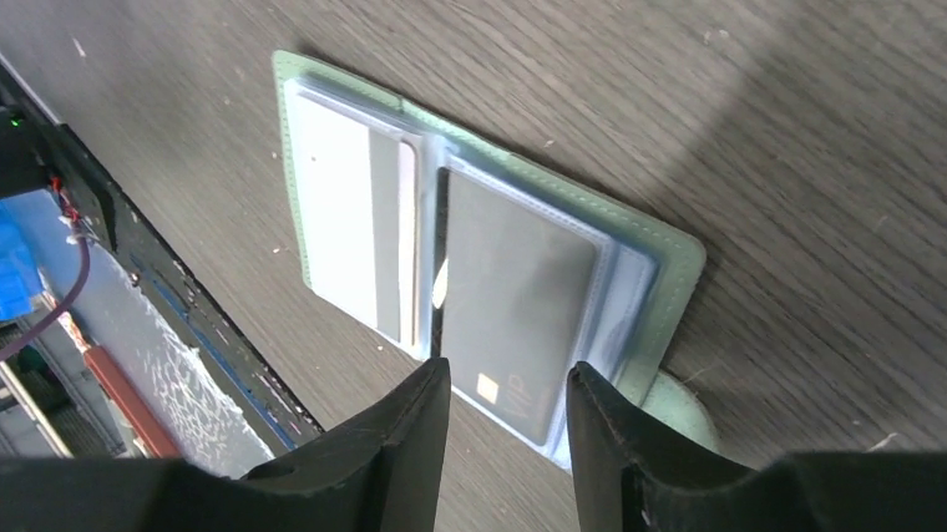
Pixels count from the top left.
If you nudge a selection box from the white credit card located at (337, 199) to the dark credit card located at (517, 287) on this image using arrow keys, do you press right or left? Right.
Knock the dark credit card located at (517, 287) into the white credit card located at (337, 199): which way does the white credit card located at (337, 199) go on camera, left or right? Left.
